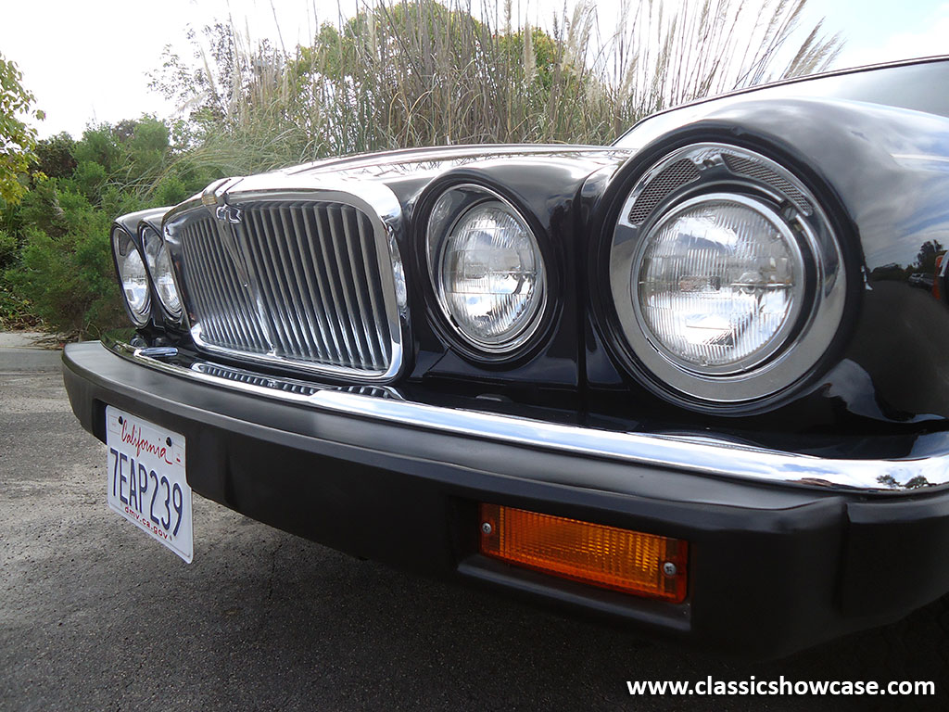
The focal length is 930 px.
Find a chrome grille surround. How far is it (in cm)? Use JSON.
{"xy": [294, 276], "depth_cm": 115.6}
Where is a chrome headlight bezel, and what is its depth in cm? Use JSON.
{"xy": [792, 224], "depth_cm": 74.6}
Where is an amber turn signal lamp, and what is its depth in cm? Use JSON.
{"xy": [587, 552], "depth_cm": 76.7}
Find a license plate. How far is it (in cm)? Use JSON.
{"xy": [149, 479], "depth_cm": 113.2}
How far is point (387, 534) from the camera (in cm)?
84.1
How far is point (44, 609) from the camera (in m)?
1.24
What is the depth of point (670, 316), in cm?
81.2
